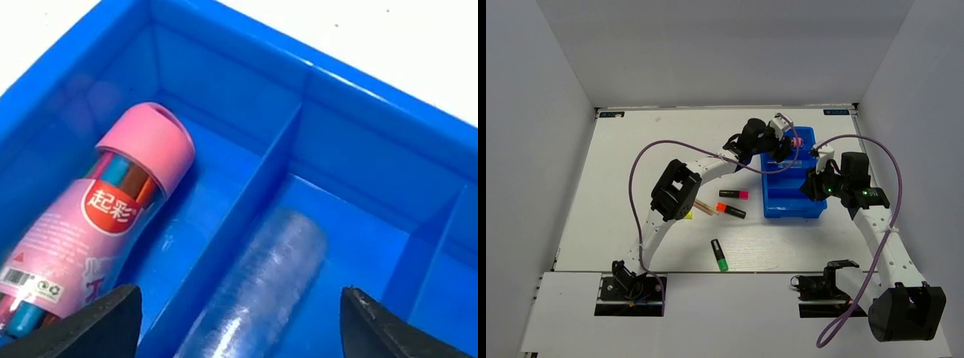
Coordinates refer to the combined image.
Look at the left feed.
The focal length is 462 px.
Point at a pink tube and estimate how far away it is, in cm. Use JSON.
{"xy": [82, 235], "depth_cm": 19.2}
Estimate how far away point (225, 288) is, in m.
0.224
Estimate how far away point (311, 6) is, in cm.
31.8
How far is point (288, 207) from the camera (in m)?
0.252
